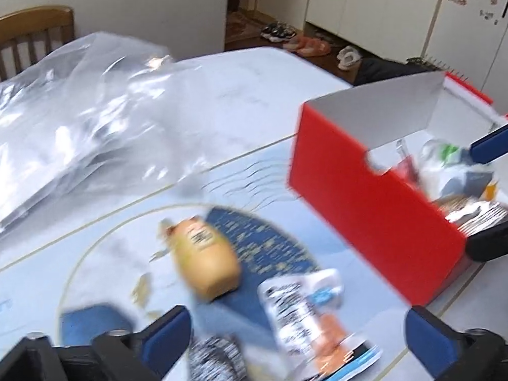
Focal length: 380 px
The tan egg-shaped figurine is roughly 0.049 m across.
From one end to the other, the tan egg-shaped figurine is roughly 0.070 m.
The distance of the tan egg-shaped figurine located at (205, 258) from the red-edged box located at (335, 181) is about 0.142 m.
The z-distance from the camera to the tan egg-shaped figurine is 0.293 m.
